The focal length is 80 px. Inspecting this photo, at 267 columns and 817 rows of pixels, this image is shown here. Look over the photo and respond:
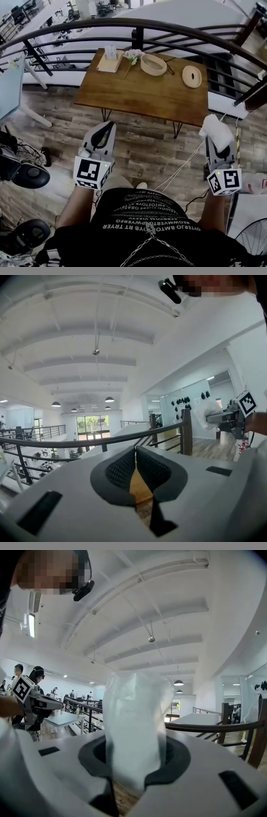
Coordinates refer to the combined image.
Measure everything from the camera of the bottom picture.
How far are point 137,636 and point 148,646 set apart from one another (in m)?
0.798

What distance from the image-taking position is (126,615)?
6.126 ft

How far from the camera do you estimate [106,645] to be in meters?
3.304

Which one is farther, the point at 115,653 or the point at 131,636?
the point at 115,653

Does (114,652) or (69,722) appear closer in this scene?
(69,722)

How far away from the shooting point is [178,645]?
272.4 cm

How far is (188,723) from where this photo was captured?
5.120ft

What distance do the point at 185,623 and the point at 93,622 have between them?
290.2 cm

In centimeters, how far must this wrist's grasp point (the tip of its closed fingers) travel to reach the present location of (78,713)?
188.7

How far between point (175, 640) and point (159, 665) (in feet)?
6.106

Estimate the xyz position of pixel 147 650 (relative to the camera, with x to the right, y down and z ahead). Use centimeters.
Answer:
(61.6, -147.8, 337.9)

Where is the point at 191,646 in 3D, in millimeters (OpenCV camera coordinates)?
(2490, -1589, 2699)

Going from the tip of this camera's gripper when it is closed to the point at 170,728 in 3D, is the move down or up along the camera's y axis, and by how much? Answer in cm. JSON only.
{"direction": "down", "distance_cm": 42.4}

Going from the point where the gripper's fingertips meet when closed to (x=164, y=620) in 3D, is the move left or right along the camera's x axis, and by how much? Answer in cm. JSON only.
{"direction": "right", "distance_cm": 84.6}

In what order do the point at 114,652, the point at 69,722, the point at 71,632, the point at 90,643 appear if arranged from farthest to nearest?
1. the point at 114,652
2. the point at 90,643
3. the point at 71,632
4. the point at 69,722

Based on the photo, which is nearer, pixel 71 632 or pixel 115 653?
pixel 71 632

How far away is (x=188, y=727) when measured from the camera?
640mm

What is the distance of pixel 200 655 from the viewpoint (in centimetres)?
285.1

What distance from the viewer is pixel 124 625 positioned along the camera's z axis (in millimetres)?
2230

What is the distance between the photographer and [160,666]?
186.57 inches

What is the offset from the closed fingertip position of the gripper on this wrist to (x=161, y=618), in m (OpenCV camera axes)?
(0.741, -1.879, 1.641)

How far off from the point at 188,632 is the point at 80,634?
4003 mm

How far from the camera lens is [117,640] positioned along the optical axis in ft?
10.062

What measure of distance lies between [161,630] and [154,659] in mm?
1964

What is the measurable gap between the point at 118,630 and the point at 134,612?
0.830 m

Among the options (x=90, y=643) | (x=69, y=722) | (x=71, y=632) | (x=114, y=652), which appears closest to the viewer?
(x=69, y=722)

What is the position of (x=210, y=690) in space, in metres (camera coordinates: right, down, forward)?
(2.916, 0.263, 2.239)
